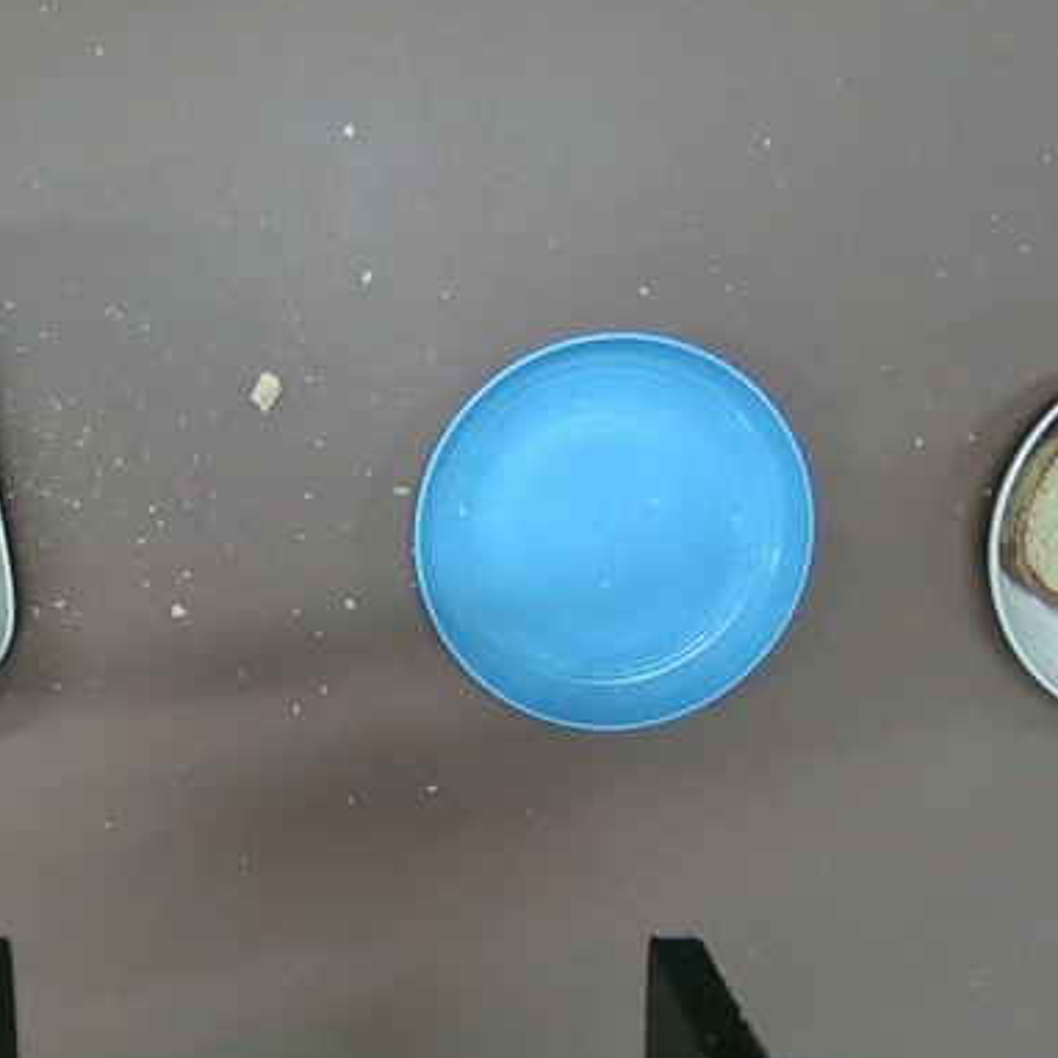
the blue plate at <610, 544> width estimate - 20.0 centimetres
